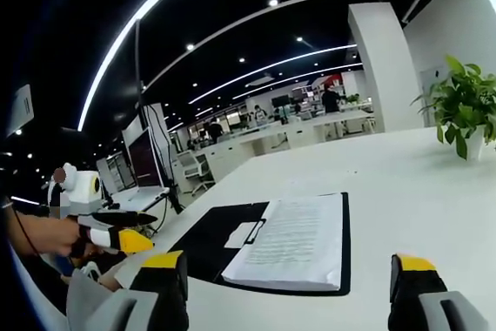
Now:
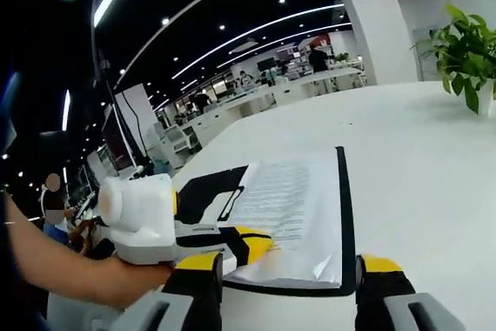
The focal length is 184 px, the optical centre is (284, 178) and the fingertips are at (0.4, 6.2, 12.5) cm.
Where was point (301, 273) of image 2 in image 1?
[311, 279]
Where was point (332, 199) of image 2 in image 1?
[337, 231]
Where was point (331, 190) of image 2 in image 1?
[336, 224]
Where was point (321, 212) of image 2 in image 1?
[328, 240]
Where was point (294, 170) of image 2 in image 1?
[307, 208]
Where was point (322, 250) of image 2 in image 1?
[327, 265]
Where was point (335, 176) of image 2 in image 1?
[340, 215]
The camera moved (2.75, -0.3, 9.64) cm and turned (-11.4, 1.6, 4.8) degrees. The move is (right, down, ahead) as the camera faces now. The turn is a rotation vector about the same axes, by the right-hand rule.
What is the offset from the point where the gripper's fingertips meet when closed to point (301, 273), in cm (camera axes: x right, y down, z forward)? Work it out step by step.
Match in image 1: (311, 279)
Lens distortion: too large to triangulate
Estimated depth ≈ 17.6 cm
Right of the camera ≈ 1.8 cm
Down from the camera ≈ 10.1 cm
From the fingertips = (right, down, depth) - fingertips = (1.8, 10.1, 17.6) - (0.4, 6.2, 12.5) = (1.4, 3.9, 5.1) cm
Between the fingers? no
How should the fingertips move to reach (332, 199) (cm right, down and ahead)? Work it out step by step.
Match in image 1: (337, 231)
Lens distortion: too large to triangulate
Estimated depth ≈ 26.1 cm
Right of the camera ≈ 7.0 cm
Down from the camera ≈ 3.1 cm
From the fingertips = (right, down, depth) - fingertips = (7.0, 3.1, 26.1) - (0.4, 6.2, 12.5) = (6.6, -3.1, 13.6) cm
Between the fingers? no
